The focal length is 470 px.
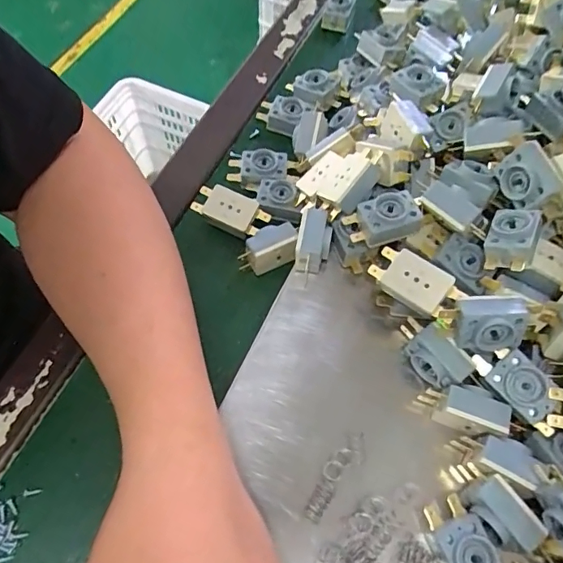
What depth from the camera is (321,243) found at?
311mm

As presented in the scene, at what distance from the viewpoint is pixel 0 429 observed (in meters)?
0.296

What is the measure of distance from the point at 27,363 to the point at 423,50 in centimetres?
39.7

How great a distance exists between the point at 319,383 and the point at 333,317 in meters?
0.048

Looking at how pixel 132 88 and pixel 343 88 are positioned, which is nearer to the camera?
pixel 343 88

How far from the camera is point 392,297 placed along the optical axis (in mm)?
305

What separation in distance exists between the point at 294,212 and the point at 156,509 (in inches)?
8.93

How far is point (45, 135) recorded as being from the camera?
0.285 m

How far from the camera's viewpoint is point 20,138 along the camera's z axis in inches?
10.83

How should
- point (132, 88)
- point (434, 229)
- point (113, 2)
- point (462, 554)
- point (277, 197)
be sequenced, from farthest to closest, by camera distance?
point (113, 2)
point (132, 88)
point (277, 197)
point (434, 229)
point (462, 554)

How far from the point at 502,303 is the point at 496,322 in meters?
0.013

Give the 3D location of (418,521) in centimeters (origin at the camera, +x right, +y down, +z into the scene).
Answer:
(7.6, 13.4, 26.3)

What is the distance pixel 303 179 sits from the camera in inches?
14.29

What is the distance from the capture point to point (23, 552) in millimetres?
268

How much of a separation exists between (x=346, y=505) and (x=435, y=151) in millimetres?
257

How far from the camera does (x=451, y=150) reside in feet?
1.166

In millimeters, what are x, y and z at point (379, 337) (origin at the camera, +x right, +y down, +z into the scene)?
(67, 39, 325)

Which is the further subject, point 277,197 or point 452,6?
point 452,6

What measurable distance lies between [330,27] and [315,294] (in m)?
0.313

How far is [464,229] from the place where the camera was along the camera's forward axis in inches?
11.80

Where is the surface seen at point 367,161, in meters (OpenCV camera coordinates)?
(0.058, -0.082, 0.322)

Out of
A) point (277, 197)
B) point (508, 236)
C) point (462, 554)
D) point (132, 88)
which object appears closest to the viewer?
point (462, 554)

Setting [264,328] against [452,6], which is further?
[452,6]
